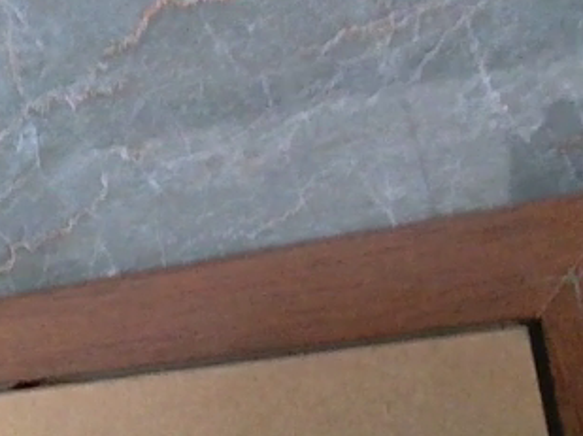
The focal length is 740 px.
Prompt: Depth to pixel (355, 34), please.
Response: 118 millimetres

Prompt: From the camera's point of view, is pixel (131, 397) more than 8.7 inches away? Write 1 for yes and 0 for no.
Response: 0

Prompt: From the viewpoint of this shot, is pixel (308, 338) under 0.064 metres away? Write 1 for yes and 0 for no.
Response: 0

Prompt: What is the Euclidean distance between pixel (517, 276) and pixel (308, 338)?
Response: 33 millimetres

